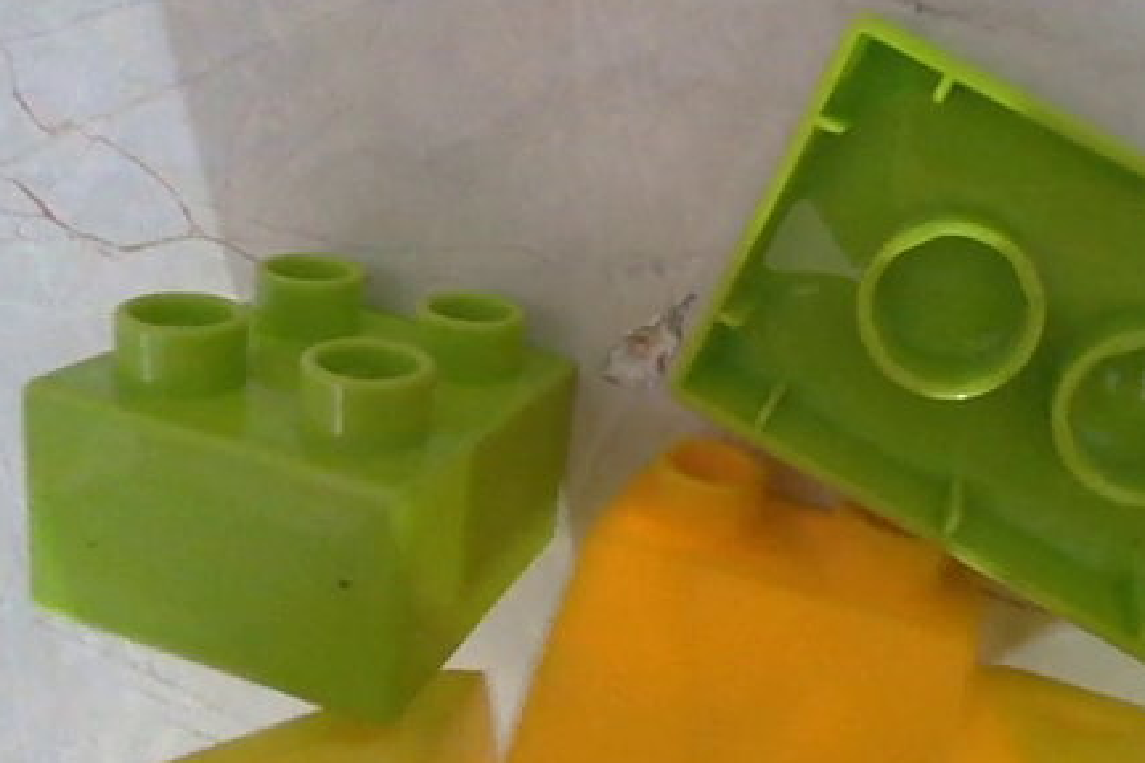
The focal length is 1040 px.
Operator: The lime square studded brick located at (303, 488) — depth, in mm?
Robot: 70
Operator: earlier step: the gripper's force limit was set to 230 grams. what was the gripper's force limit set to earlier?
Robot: 230 grams
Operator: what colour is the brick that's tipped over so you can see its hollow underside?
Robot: it's lime green.
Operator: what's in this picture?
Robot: a few plastic toy building bricks are lying on a pale, cracked and marked surface.
